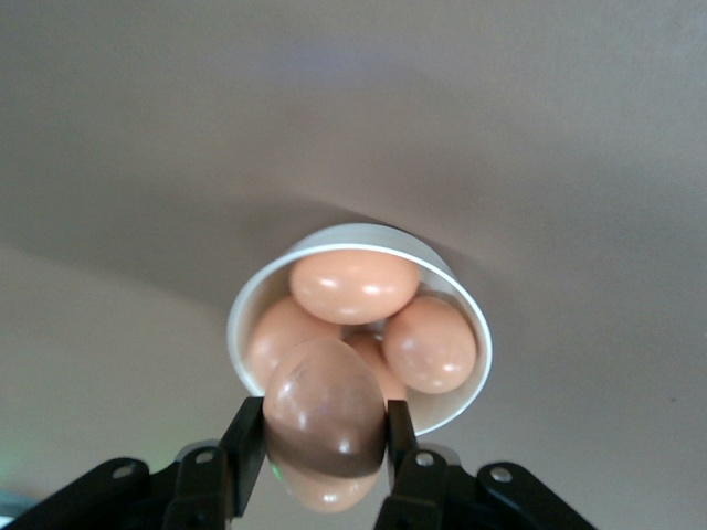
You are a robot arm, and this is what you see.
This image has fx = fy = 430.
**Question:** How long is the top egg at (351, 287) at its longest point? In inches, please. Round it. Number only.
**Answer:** 2

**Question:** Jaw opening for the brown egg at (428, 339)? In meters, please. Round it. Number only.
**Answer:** 0.04

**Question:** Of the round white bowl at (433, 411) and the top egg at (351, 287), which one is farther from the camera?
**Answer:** round white bowl

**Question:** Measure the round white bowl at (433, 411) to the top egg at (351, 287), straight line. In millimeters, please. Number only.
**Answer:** 80

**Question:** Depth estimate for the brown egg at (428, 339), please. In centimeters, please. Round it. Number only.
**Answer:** 19

